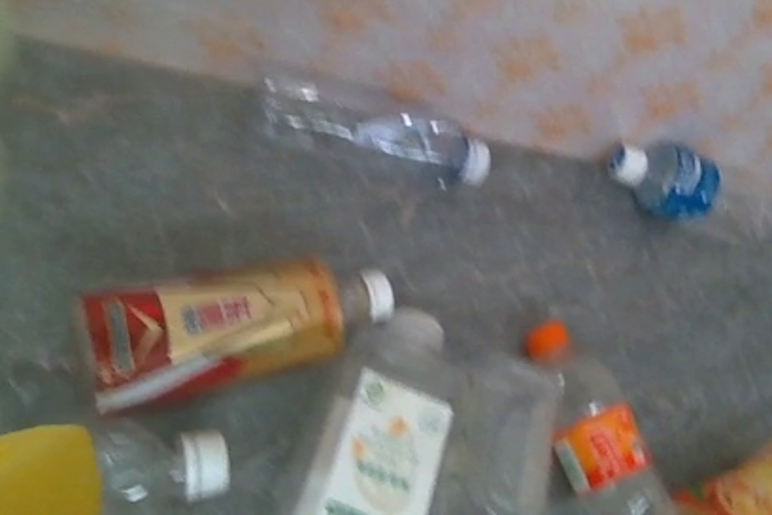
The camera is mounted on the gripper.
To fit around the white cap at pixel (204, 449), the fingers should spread 2 cm.
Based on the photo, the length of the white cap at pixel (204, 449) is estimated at 3 cm.
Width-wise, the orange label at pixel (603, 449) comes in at 6 cm.
